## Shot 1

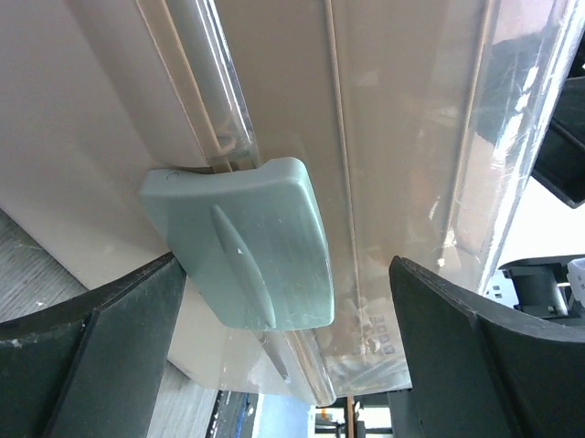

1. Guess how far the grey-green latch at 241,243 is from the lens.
4.7 inches
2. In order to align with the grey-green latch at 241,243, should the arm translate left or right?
Left
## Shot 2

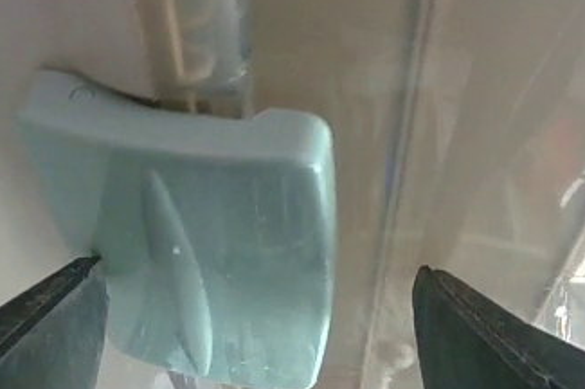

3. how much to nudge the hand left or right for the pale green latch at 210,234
Left by 0.3 inches
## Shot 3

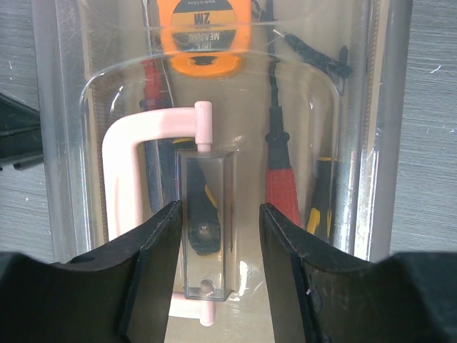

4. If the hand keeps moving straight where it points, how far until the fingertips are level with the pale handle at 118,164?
0.6 inches
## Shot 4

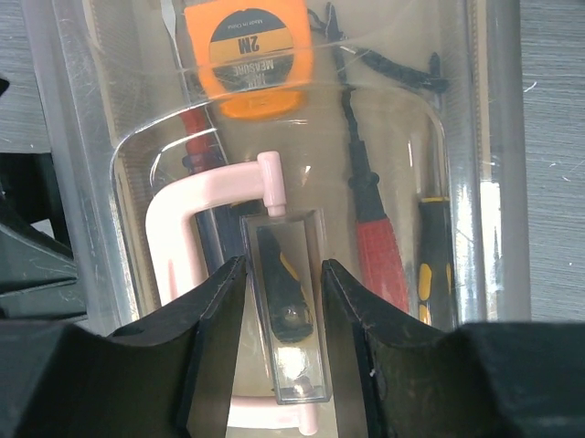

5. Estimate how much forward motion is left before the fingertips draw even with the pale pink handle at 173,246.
0.2 inches
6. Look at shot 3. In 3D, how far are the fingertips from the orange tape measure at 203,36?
4.2 inches
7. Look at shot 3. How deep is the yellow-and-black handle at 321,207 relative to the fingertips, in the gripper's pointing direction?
1.0 inches
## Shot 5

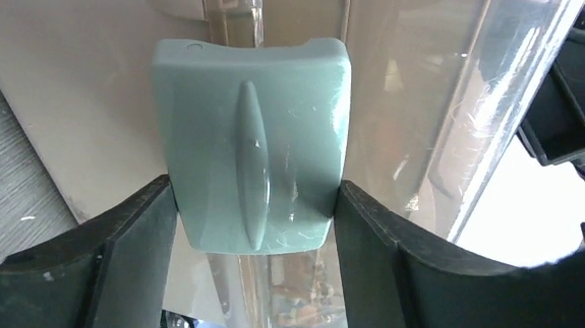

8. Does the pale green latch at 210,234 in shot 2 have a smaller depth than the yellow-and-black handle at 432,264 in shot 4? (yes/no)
Yes
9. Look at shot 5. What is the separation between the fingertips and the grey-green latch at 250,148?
1.4 inches
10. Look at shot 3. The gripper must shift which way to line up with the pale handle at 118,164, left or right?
Left
